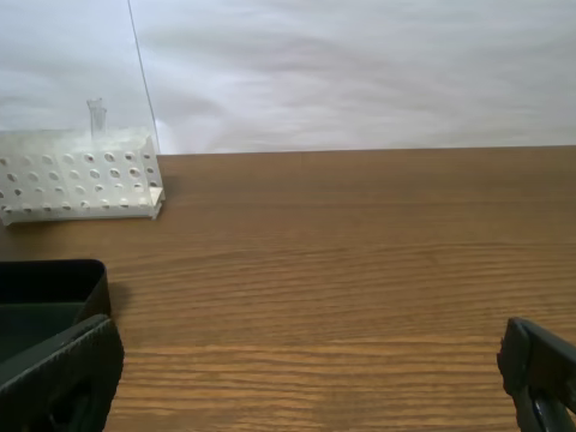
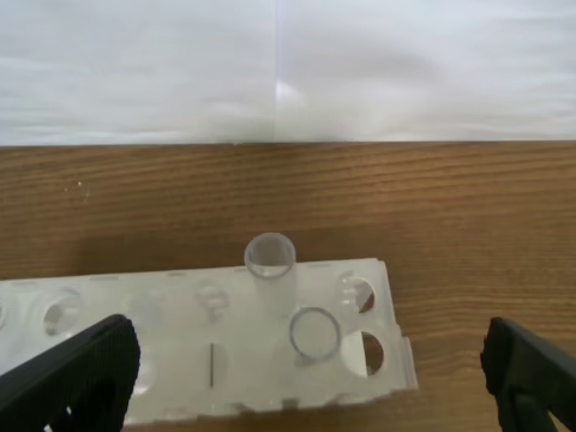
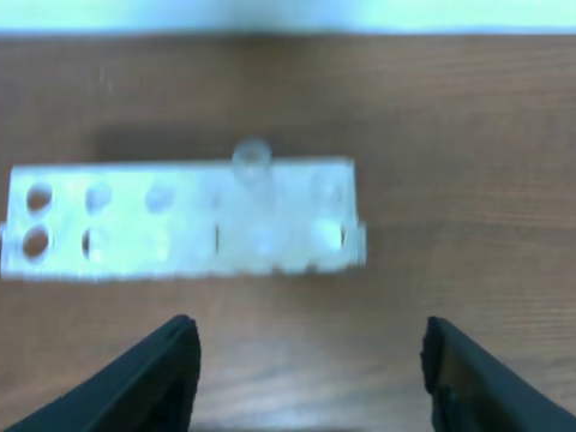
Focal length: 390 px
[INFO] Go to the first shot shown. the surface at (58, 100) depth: 60.2 cm
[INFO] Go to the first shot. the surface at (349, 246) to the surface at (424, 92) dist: 30.8 cm
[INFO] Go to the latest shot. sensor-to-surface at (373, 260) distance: 29.2 cm
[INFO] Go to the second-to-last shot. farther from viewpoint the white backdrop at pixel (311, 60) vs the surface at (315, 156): The surface at (315, 156)
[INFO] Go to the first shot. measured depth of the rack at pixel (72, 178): 46.0 cm
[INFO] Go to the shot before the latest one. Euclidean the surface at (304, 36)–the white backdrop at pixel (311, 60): 1.9 cm
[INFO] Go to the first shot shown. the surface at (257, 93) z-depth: 59.0 cm
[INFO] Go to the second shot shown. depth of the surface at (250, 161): 31.4 cm
